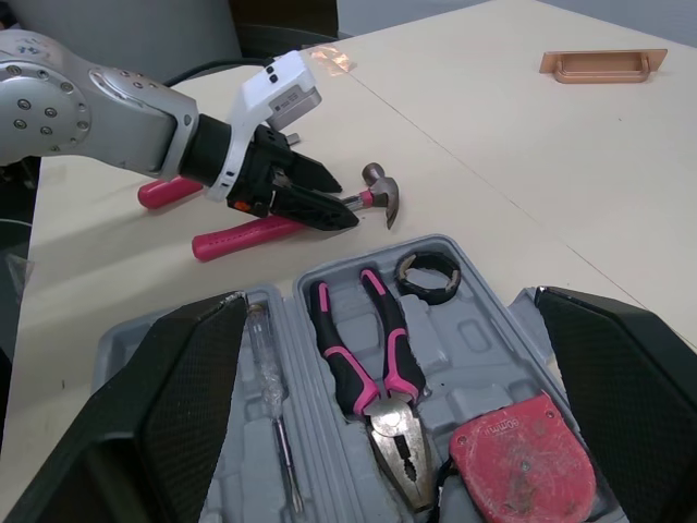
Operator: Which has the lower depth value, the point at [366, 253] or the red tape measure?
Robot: the red tape measure
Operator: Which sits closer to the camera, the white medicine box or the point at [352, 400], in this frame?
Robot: can't see any white medicine box
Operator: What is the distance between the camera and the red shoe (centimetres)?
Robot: no red shoe in this image
